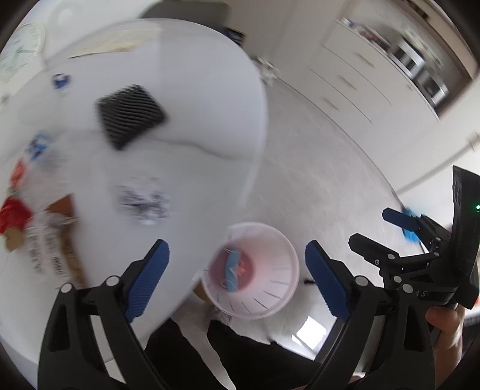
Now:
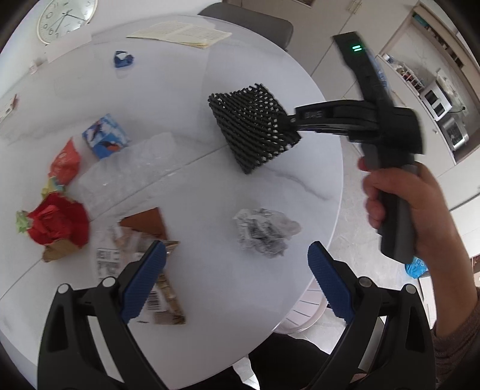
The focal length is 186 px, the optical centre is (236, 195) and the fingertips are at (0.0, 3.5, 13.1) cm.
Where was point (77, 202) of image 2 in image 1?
[22, 201]
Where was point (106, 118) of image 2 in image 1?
[41, 134]
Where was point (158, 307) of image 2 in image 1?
[62, 272]
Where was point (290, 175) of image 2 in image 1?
[188, 142]
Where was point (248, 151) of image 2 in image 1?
[121, 132]
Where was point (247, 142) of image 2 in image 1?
[120, 126]
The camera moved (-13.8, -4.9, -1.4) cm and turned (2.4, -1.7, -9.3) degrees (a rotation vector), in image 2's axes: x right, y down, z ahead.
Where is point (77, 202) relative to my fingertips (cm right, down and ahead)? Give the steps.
Same point in image 1: (22, 201)
Lens distortion: too large to triangulate
Estimated depth ~ 15.3 cm
Right of the camera ~ -18.0 cm
Down from the camera ~ 0.8 cm
Offset = (right, down, depth) - fingertips = (-18.0, 0.8, 15.3) - (0.0, 3.5, 13.1) = (-18.0, -2.7, 2.2) cm
Between the fingers? no
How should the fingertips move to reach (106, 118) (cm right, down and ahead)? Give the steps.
Same point in image 1: (41, 134)
Lens distortion: too large to triangulate
Estimated depth ~ 19.3 cm
Right of the camera ~ -18.0 cm
Down from the camera ~ -10.7 cm
Offset = (right, down, depth) - fingertips = (-18.0, -10.7, 19.3) - (0.0, 3.5, 13.1) = (-18.0, -14.2, 6.2) cm
Between the fingers? no
